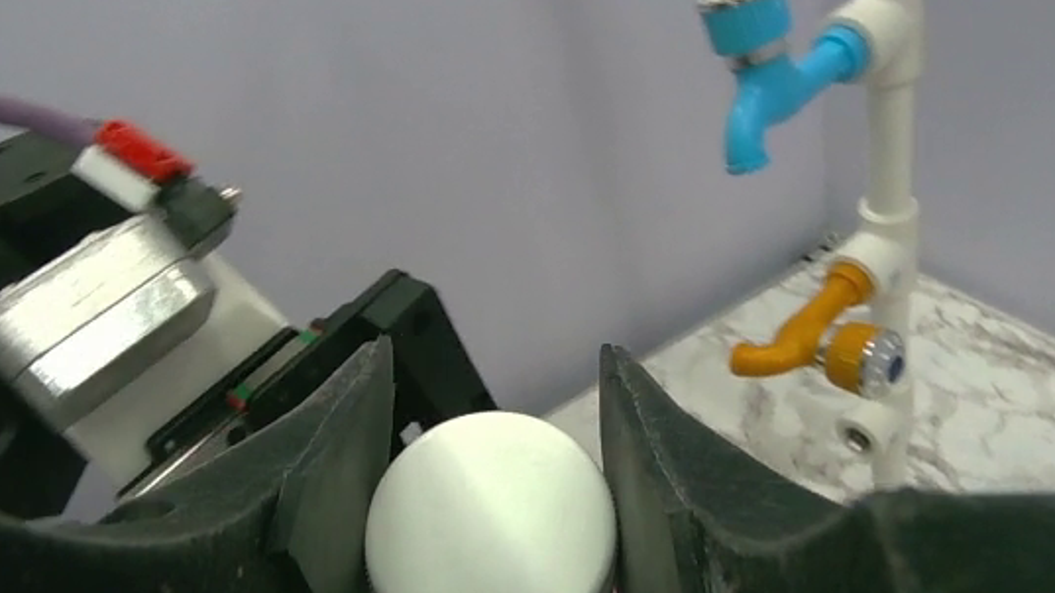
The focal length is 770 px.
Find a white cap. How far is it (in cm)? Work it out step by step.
Location: (492, 521)
Edges: (366, 555), (613, 555)
Apparent span = 613 - 366 = 247 px
True span ≈ 3.7 cm
Depth = focal length · true span / apparent span = 770 · 3.7 / 247 = 11.5 cm
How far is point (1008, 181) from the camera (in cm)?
73.3
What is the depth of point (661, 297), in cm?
89.6
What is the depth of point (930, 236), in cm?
85.3
